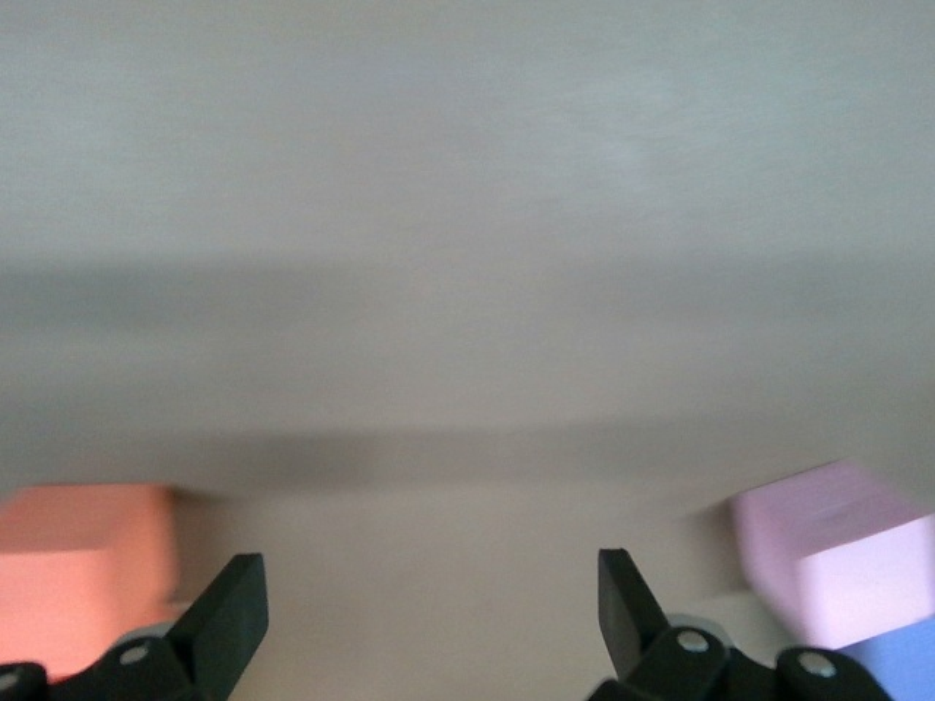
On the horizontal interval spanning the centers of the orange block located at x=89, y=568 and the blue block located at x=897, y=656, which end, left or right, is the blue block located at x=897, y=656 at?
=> right
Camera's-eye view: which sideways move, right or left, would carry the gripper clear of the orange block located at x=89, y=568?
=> right
